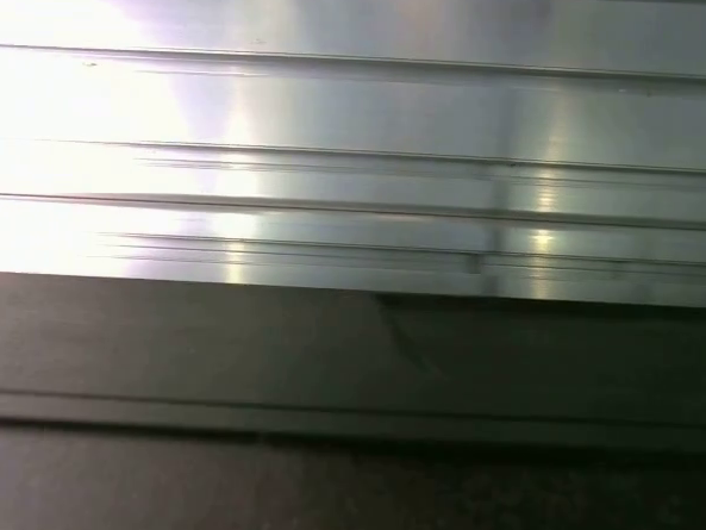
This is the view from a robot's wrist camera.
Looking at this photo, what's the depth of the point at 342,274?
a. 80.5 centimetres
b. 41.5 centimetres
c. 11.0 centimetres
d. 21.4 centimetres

d.

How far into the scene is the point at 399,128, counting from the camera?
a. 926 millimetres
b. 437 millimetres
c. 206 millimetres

c.

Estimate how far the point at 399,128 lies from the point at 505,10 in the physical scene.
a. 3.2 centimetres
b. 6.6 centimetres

b.

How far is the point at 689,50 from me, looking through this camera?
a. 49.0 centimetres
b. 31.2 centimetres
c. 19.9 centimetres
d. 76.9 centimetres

c.

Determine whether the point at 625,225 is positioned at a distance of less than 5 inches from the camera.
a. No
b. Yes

a.

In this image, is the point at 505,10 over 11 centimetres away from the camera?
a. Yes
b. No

a.

